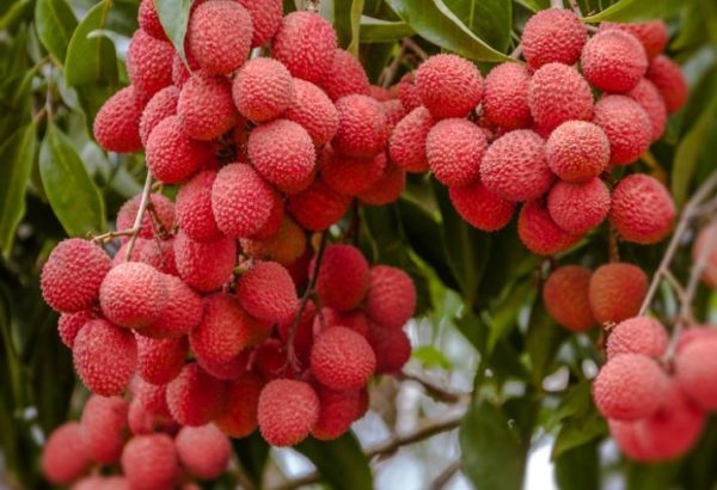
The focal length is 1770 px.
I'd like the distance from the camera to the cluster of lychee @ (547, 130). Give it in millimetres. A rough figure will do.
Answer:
About 853 millimeters.
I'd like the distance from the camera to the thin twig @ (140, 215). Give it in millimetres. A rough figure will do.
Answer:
About 880 millimeters.
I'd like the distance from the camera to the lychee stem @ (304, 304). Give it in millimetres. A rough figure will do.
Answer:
About 970 millimeters.
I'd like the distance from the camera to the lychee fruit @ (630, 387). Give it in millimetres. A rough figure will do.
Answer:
About 689 millimeters.
